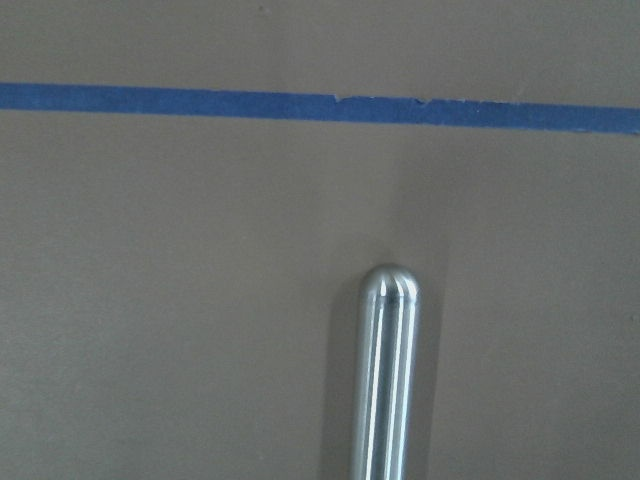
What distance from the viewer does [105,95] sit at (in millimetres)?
174

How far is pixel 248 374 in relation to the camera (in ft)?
0.678

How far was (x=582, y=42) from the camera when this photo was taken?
0.564ft

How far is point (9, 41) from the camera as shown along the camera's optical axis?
0.168 m

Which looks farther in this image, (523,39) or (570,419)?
(570,419)

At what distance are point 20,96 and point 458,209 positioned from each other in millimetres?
173

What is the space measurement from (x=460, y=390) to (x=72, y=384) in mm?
174

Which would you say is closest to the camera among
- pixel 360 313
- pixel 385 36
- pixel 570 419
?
pixel 385 36

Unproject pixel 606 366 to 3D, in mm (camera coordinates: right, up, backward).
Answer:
(129, -56, -210)

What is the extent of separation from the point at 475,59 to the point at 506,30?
0.015 meters

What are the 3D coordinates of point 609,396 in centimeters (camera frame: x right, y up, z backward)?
(13.4, -7.1, -21.4)

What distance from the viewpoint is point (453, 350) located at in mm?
205

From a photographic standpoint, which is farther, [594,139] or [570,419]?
[570,419]

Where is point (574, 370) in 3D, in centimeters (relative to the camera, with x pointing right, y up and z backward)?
(11.5, -5.8, -21.0)

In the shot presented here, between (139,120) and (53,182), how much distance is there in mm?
43

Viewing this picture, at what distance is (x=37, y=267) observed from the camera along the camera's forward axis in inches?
7.52

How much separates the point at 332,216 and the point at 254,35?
0.241 ft

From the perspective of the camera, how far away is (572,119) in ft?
0.589

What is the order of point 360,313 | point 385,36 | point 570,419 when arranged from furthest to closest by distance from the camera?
1. point 570,419
2. point 360,313
3. point 385,36

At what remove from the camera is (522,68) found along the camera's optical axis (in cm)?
17.4

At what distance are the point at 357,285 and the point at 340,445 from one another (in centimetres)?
8.0

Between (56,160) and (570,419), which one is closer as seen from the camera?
(56,160)

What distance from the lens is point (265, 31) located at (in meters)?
0.169
